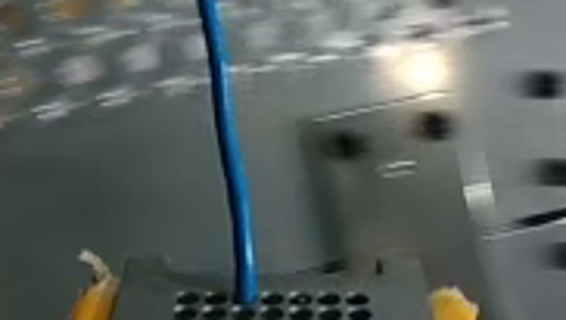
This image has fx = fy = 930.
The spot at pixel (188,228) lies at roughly thirty centimetres from the camera.
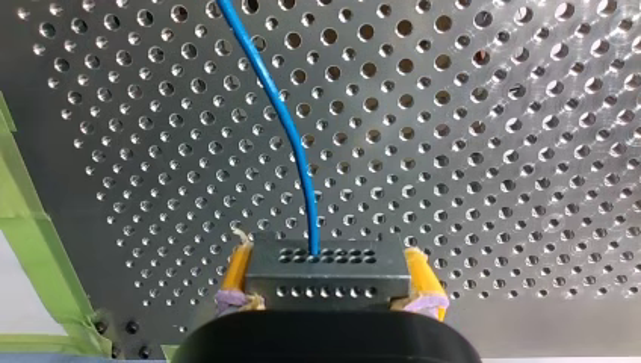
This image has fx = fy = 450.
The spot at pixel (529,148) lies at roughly twenty-seven centimetres from the camera.
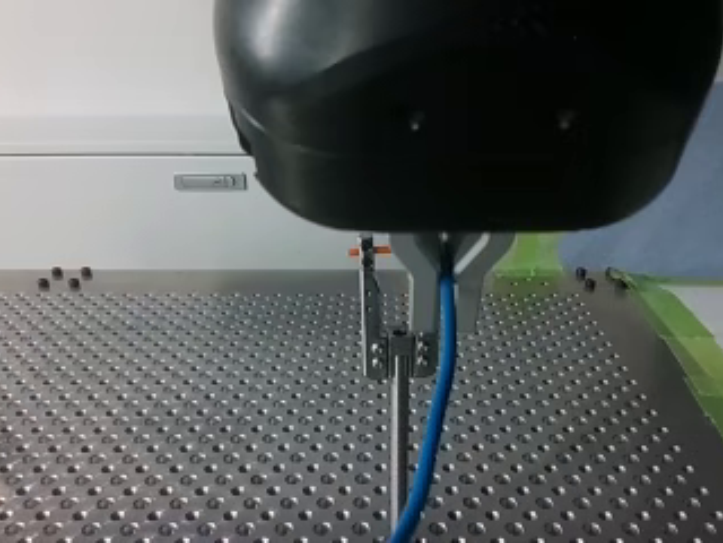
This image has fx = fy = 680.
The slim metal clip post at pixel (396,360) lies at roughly twenty-nine centimetres from the camera.
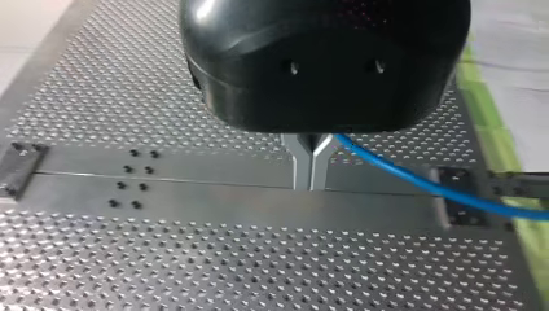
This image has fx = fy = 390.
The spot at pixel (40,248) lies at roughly forty-eight centimetres from the camera.
